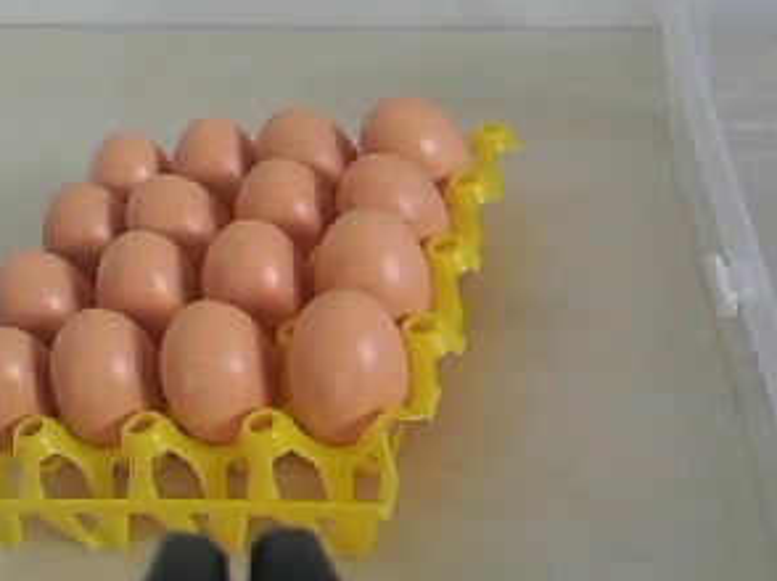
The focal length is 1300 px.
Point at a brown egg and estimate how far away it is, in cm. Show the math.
Pixel: (347, 363)
Endpoints: (347, 291), (347, 442)
Apparent size = 442 - 291 = 151 px
Real size ≈ 5.4 cm
Distance from the camera = focal length × real size / apparent size = 1300 × 5.4 / 151 = 46.5 cm
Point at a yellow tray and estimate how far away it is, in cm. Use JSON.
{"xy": [88, 489], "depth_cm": 49.6}
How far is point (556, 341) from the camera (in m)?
0.52
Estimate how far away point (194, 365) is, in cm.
46.8
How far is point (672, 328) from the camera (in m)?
0.51
